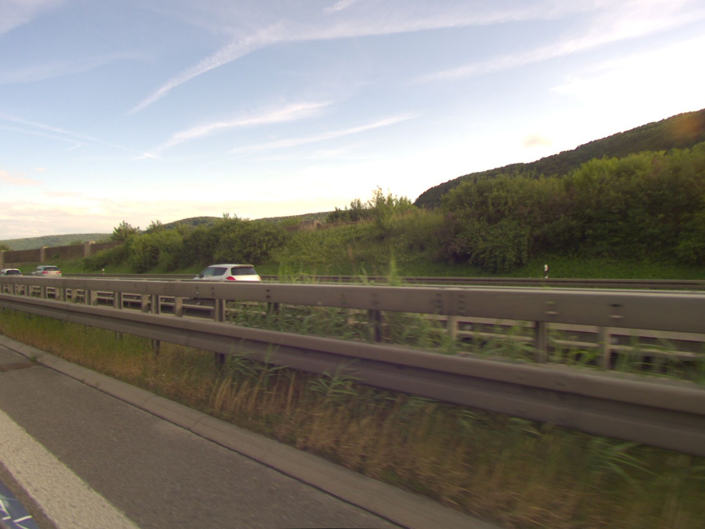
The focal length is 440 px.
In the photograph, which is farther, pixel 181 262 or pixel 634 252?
pixel 181 262

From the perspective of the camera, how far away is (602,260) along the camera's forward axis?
2200cm

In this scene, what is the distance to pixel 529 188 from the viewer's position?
2570 cm

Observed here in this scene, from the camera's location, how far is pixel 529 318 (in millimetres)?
2787

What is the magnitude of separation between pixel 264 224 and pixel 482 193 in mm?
21900

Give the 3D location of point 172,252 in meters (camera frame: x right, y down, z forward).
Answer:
(-19.75, -1.31, 47.49)

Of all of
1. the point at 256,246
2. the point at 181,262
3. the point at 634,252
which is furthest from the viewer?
the point at 181,262

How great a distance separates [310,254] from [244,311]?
97.2 ft

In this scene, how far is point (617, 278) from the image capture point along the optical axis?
2059 centimetres

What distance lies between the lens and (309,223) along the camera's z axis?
41449 millimetres

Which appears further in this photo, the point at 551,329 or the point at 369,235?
the point at 369,235

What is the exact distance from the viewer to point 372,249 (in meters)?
32.1

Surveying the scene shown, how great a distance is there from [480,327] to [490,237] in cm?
2271

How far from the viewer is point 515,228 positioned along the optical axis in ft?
80.0

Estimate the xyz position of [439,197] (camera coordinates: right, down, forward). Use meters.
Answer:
(6.70, -5.01, 34.08)

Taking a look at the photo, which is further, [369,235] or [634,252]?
[369,235]

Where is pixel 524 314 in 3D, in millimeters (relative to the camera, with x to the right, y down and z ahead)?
(1076, 305, 2811)

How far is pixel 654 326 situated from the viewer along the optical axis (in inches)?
93.6

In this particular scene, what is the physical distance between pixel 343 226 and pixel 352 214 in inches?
202

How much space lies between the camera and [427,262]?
28.0m

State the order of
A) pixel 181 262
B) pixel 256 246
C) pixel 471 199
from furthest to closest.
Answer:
pixel 181 262, pixel 256 246, pixel 471 199

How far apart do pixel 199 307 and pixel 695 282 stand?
17158 millimetres

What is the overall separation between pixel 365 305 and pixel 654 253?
22.1 meters
